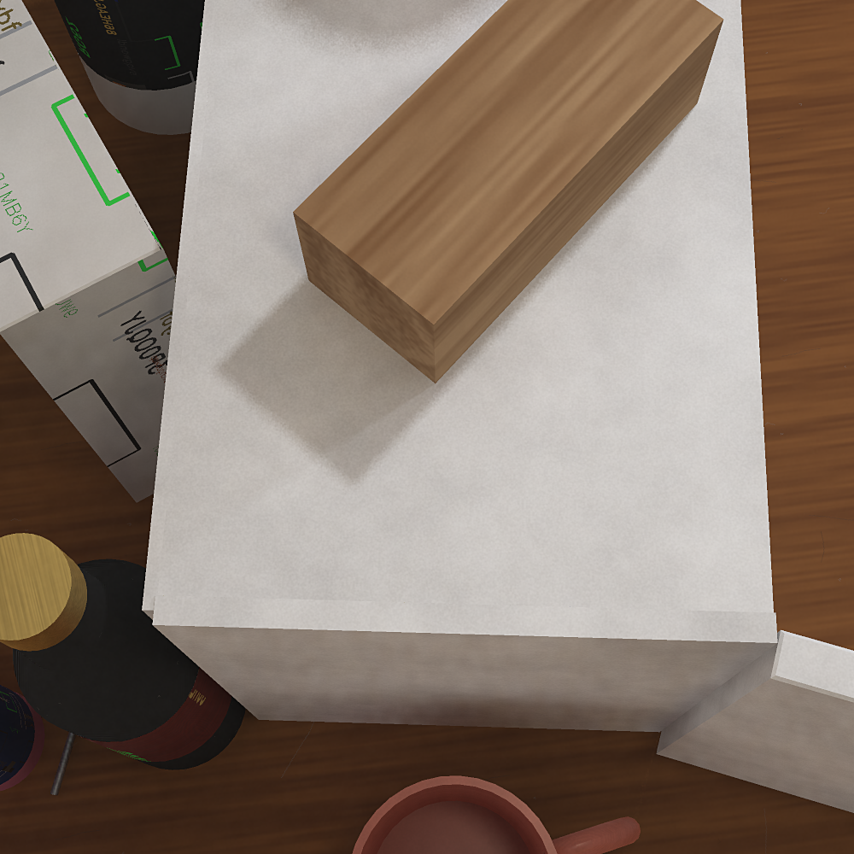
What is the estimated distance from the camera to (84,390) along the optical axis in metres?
0.491

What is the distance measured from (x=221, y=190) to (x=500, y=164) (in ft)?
0.320

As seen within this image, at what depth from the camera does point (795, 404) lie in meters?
0.624

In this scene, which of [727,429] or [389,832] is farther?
[389,832]

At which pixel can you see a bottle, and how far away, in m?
[106,658], 0.414 m

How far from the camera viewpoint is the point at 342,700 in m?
0.512

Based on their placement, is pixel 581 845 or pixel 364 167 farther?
pixel 581 845

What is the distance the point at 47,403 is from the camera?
0.631 metres

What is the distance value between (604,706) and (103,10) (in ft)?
1.196

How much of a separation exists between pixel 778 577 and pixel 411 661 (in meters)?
0.242

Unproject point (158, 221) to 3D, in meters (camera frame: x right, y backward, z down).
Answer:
(-0.133, -0.661, -0.102)

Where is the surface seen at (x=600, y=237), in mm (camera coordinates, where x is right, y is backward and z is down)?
(54, -411, -58)

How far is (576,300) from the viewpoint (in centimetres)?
40.4

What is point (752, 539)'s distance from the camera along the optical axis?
0.379m

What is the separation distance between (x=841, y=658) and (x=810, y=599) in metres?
0.234

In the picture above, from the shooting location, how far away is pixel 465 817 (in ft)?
1.843

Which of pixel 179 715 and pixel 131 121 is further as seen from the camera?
pixel 131 121

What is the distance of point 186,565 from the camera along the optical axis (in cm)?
37.9
